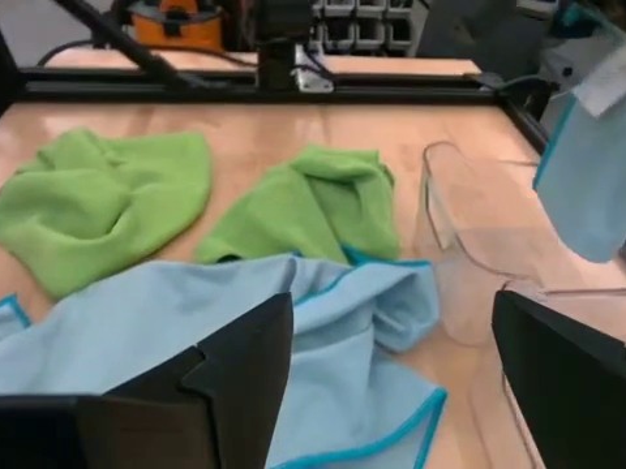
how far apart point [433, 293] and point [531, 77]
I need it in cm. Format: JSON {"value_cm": 50.4}
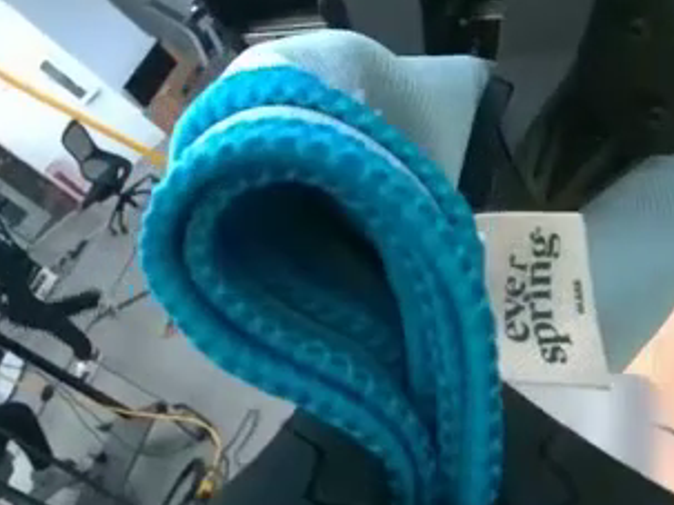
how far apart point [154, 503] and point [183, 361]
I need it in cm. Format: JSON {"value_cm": 82.0}
